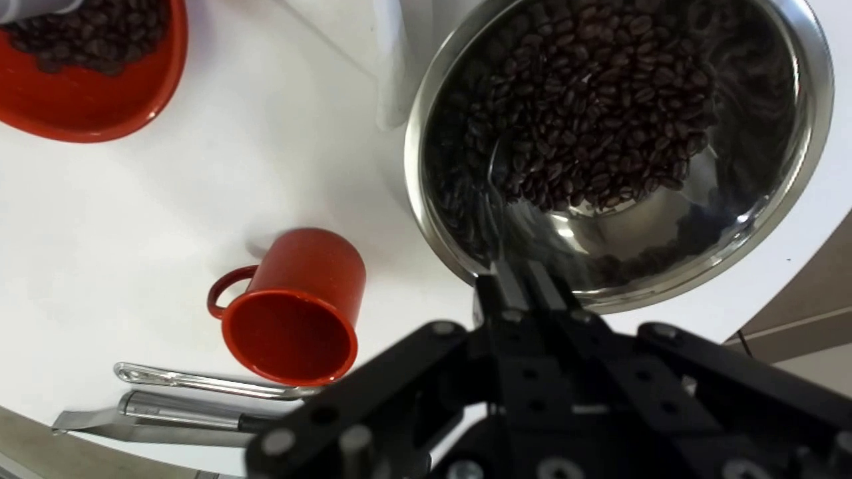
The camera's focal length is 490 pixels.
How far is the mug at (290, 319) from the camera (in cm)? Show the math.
Real size ≈ 10.9 cm
Endpoints: (236, 359), (364, 266)
Size in the image = √((364 - 236)² + (359 - 266)²) = 158 px
Depth = focal length · real size / size in the image = 490 · 10.9 / 158 = 33.8 cm
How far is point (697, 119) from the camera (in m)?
0.270
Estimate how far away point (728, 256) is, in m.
0.251
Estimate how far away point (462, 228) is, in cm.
28.4
